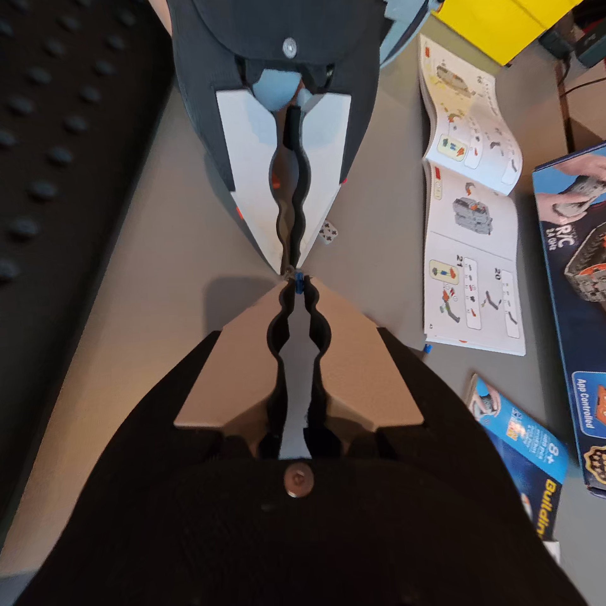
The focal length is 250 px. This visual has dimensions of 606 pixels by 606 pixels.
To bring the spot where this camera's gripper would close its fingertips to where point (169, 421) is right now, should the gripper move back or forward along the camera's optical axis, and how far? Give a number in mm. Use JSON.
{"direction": "back", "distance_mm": 88}

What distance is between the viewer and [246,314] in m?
0.104

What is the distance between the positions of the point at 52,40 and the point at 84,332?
0.165m

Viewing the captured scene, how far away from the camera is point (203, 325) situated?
0.524 ft

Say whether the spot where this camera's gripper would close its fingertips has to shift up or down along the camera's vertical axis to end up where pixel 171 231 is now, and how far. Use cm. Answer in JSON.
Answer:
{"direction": "up", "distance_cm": 3.3}

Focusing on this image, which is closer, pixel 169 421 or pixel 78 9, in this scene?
pixel 169 421

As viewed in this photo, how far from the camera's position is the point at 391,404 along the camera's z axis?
0.225 ft

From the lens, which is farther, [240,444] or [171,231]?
[171,231]

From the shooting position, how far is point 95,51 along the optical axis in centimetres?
15.0

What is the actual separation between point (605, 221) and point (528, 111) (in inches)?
9.33

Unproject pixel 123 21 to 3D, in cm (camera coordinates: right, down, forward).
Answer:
(-11.3, -17.6, 15.9)

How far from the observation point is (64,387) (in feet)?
0.429

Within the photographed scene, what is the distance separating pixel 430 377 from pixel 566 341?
10.44 inches

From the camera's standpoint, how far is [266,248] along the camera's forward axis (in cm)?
16.0

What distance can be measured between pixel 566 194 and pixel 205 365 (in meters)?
0.377

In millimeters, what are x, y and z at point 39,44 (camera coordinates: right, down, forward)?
(-145, -142, 140)

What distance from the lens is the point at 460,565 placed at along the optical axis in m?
0.040

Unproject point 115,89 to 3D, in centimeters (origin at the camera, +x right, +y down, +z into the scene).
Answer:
(-11.1, -12.6, 15.0)

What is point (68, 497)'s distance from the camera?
0.123m

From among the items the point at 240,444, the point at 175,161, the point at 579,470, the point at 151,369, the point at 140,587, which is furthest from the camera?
the point at 579,470

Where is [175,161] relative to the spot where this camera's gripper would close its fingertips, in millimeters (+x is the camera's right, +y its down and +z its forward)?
(-86, -84, 21)

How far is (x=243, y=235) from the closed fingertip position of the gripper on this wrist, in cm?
6.0

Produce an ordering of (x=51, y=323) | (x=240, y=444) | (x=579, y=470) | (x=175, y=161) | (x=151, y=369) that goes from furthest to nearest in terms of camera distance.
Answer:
1. (x=579, y=470)
2. (x=175, y=161)
3. (x=151, y=369)
4. (x=51, y=323)
5. (x=240, y=444)

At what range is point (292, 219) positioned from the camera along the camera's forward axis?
0.197 m

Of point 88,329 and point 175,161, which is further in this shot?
point 175,161

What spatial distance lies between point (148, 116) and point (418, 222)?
22.8 centimetres

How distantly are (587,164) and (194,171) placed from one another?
37.4 centimetres
